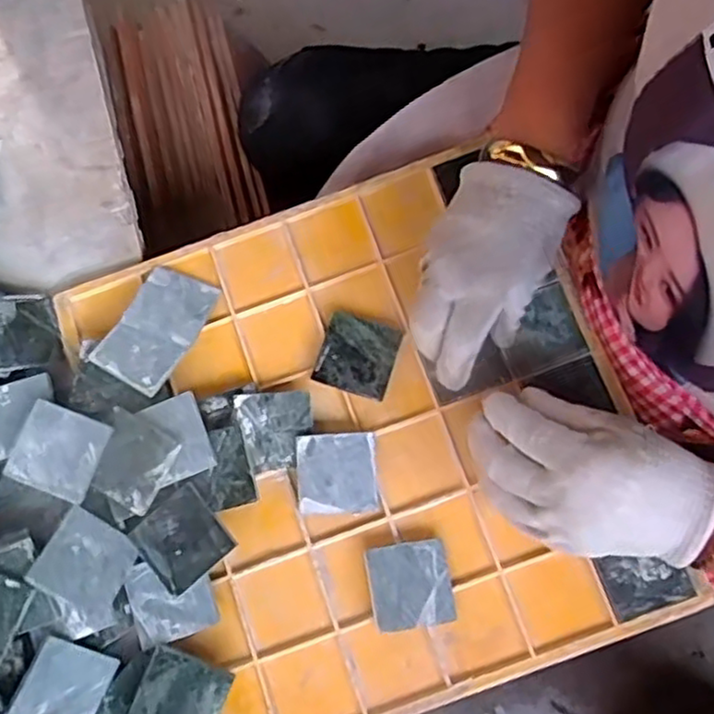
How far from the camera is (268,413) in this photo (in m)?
0.435

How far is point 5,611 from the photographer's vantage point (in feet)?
1.244

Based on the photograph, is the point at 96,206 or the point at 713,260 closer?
the point at 713,260

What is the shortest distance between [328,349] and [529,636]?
0.696 ft

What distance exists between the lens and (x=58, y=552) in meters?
0.394

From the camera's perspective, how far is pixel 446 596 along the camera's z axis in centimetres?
41.6

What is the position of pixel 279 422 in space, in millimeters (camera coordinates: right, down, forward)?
(-48, 41, 435)

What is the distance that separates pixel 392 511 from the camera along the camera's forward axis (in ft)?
1.426

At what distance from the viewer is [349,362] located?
44.3cm

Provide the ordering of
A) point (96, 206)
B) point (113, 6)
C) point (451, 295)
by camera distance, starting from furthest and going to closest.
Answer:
1. point (113, 6)
2. point (96, 206)
3. point (451, 295)

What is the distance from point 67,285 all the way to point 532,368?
0.312 metres

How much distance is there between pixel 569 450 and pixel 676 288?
0.313ft

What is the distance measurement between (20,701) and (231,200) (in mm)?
421

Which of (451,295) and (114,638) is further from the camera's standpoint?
(114,638)

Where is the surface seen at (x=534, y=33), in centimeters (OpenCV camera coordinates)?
(10.0, -18.2, 39.2)

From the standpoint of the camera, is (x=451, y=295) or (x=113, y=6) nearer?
(x=451, y=295)

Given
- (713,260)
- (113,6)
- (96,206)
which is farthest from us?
(113,6)

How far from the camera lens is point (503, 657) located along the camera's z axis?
417mm

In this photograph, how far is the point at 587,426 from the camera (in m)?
0.370

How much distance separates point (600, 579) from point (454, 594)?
0.285ft

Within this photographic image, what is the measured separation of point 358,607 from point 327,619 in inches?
0.80

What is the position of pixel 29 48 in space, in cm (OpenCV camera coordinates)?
(-23.8, -22.4, 50.7)

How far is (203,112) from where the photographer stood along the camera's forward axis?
0.645m
